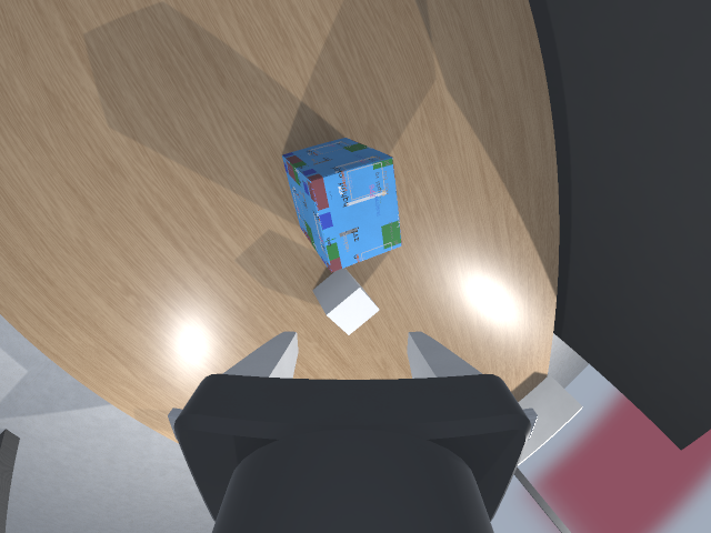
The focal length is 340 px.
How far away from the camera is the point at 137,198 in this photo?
0.264 m

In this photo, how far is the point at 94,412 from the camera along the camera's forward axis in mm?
1138

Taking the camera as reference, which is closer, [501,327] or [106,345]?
[106,345]

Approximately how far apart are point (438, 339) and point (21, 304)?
603 mm

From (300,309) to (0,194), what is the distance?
0.368 meters

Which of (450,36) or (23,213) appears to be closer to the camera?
(23,213)

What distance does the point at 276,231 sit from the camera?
0.341 metres

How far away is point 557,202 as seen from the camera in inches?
20.37

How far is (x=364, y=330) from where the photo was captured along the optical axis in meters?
0.467

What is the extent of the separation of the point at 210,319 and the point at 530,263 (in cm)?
53.4

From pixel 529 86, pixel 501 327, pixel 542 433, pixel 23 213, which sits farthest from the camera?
pixel 542 433

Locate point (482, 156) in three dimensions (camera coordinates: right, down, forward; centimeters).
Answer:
(16.5, -14.3, 40.1)

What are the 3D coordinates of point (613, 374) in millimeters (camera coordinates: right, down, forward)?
(809, 339, 804)

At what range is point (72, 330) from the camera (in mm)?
286

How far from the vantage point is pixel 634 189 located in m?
0.471

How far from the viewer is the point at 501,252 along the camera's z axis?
20.14 inches

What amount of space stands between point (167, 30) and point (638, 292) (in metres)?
0.928
